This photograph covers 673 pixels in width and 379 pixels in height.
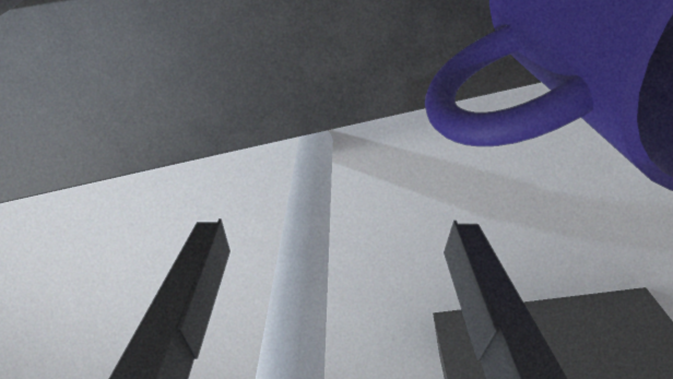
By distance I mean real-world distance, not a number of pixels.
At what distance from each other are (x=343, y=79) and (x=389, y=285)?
125.0cm

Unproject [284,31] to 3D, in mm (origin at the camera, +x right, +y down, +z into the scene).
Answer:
(-21, -65, 141)

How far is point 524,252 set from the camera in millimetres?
1182

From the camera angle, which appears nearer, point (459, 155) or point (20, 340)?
point (459, 155)

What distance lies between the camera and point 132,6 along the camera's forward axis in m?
0.14

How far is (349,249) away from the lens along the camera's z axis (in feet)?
3.88

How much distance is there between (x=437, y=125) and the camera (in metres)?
0.11

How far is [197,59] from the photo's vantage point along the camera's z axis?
149mm

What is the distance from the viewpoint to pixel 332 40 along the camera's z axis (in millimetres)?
144

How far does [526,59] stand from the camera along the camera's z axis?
11.9 cm

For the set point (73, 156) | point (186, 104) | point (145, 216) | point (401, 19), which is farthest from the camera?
point (145, 216)

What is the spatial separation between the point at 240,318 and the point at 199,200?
68.4 centimetres

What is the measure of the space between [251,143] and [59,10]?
92mm

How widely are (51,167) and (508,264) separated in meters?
1.32

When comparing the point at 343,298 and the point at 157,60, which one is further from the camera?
the point at 343,298

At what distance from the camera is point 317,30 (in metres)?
0.14

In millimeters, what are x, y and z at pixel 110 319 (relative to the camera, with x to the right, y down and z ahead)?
(-989, 571, 1505)
